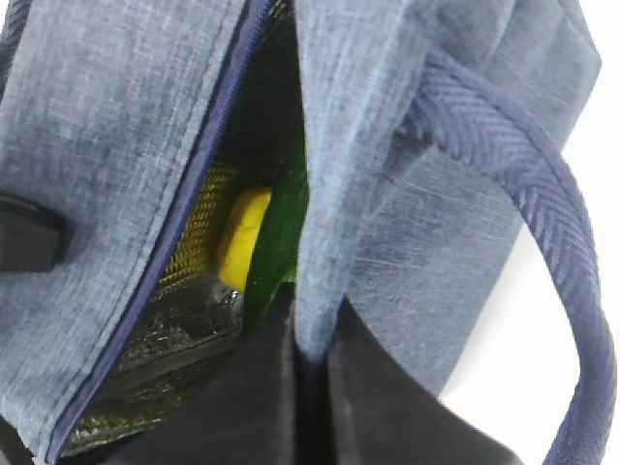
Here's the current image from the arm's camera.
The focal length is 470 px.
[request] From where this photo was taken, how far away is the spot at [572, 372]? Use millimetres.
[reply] 244 mm.
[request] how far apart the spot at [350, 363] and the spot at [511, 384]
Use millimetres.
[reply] 213 mm.
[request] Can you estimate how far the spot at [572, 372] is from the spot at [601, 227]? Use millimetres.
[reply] 75 mm.
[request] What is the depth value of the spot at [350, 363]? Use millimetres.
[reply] 81 mm.
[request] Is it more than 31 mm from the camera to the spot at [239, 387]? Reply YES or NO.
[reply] YES.
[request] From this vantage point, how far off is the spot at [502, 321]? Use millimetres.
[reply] 262 mm.
